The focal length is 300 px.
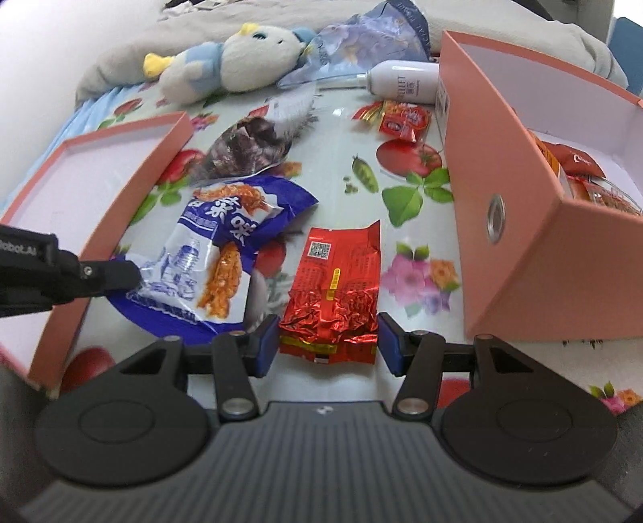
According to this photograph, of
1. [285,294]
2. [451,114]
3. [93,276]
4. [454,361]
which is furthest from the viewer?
[451,114]

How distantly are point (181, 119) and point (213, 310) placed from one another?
27.0 centimetres

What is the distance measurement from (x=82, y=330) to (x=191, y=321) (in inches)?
5.48

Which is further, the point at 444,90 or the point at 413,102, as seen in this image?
the point at 413,102

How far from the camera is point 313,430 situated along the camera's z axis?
0.050 meters

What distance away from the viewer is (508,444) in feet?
0.130

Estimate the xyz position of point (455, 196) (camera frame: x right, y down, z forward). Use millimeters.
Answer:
(108, -44, 233)

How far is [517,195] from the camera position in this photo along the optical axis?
11.0 cm

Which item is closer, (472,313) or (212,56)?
(472,313)

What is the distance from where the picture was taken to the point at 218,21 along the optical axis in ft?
1.654

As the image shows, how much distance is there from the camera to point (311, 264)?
170 millimetres

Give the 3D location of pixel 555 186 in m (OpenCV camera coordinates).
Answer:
(0.077, -0.021, 0.077)

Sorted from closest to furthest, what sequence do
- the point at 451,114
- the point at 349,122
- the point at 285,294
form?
the point at 285,294 < the point at 451,114 < the point at 349,122

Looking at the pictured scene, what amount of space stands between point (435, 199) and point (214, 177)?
199 mm

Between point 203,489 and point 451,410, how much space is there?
5.0 cm

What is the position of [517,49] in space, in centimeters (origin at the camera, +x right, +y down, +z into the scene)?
(22.5, -23.4, 23.7)

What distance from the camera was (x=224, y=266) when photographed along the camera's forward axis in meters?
0.176

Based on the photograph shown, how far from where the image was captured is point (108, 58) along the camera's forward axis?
49.9cm

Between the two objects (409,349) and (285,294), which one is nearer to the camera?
(409,349)

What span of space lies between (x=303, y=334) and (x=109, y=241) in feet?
0.698

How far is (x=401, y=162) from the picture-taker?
0.910ft

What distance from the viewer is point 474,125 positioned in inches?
6.83

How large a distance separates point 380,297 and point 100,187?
1.177 feet
